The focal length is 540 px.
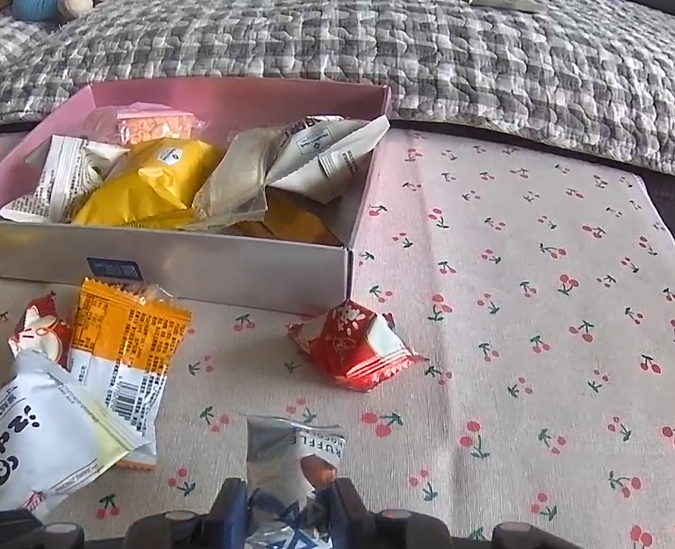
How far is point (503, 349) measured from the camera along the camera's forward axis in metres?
0.27

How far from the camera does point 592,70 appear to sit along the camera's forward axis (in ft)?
1.37

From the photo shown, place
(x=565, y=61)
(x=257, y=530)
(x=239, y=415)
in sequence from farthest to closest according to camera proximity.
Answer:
1. (x=565, y=61)
2. (x=239, y=415)
3. (x=257, y=530)

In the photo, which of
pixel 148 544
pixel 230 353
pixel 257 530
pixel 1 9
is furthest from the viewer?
pixel 1 9

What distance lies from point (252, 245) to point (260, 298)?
0.114ft

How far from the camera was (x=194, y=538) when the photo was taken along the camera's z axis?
0.09m

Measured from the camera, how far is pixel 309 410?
236 mm

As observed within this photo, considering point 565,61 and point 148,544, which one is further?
point 565,61

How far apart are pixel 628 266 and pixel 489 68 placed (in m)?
0.20

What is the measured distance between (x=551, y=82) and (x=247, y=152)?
26.6cm

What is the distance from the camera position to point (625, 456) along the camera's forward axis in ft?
0.72

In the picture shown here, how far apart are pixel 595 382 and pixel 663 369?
5.0 cm

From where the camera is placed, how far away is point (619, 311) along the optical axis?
29.0cm

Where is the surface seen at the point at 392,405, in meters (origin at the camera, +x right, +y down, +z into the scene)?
(0.025, 0.058, 0.239)

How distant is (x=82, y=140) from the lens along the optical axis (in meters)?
0.32

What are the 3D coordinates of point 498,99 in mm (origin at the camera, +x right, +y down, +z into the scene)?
(129, -143, 409)

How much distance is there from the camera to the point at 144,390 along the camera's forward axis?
0.21 meters

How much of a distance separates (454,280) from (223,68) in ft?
0.90

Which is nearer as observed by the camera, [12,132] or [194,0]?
[12,132]

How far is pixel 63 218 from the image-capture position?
0.32 m

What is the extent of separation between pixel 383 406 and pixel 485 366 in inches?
2.28

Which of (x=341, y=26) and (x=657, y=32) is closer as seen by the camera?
(x=341, y=26)

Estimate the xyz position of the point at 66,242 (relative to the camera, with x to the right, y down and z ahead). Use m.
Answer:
(-0.145, -0.021, 0.268)
